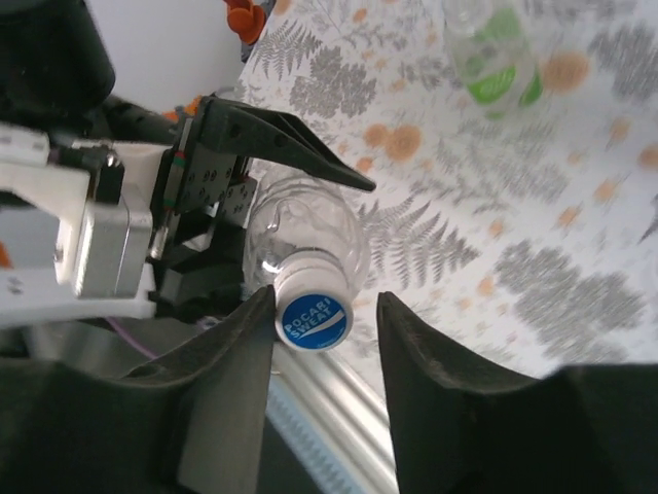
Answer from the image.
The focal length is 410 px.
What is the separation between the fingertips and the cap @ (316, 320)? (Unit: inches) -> ~0.4 inches
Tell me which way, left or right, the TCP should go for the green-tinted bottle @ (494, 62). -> Right
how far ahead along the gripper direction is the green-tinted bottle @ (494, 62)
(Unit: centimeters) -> ~23.7 centimeters
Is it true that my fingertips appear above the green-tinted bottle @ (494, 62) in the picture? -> No
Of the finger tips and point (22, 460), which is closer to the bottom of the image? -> Point (22, 460)
